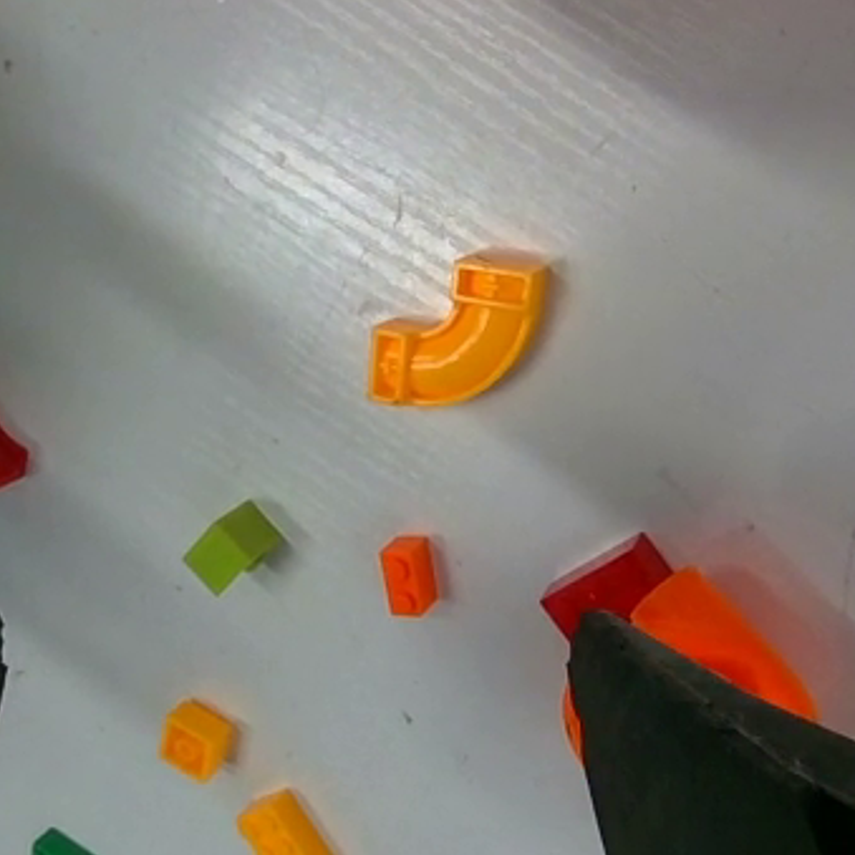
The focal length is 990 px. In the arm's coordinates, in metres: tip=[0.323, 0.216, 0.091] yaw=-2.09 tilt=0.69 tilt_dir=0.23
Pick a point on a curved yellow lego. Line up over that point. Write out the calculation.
Curved yellow lego: pixel (424, 361)
Where the gripper would land: (475, 472)
Offset right in the picture: about -0.009 m
Offset up in the picture: about 0.025 m
Picture right, in the arm's axes = (cos(yaw), sin(yaw)) = (cos(-2.09), sin(-2.09)) = (-0.496, -0.868)
Picture up, in the arm's axes = (-sin(yaw), cos(yaw)) = (0.868, -0.496)
Move = offset right * picture right + offset up * picture up = -0.009 * (-0.496, -0.868) + 0.025 * (0.868, -0.496) = (0.026, -0.005) m
New position = tip + move = (0.323, 0.216) + (0.026, -0.005) = (0.349, 0.211) m
Length of the move = sqrt(0.026^2 + (-0.005)^2) = 0.026 m
Already lined up (within 0.02 m)? 0.026 >= 0.02, so no
